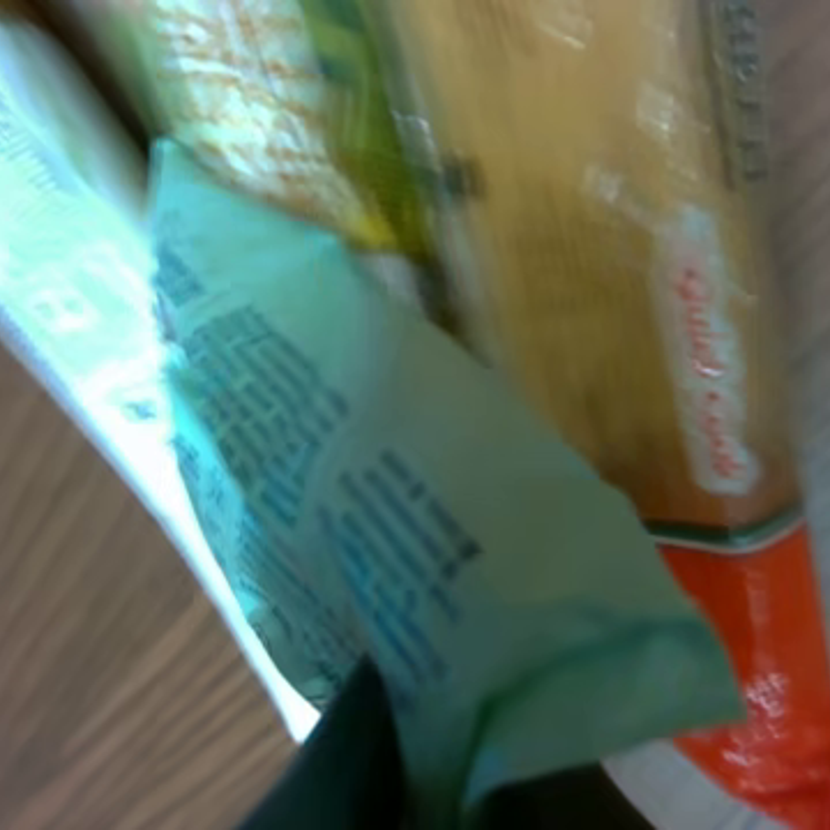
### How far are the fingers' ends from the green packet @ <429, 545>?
0.027 m

